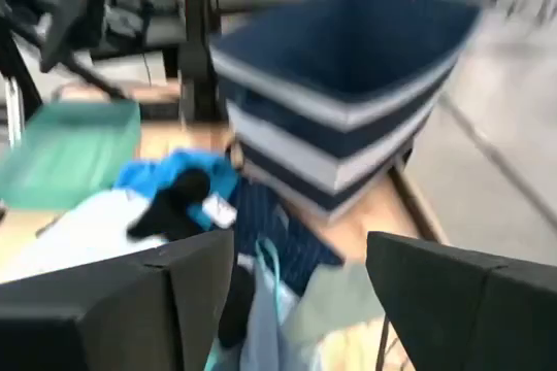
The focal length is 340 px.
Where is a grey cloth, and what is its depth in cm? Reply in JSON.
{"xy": [340, 304], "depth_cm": 47.2}
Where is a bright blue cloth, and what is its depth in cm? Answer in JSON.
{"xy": [145, 176], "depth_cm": 53.1}
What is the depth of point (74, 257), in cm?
38.1
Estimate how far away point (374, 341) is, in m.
0.450
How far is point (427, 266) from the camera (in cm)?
7.8
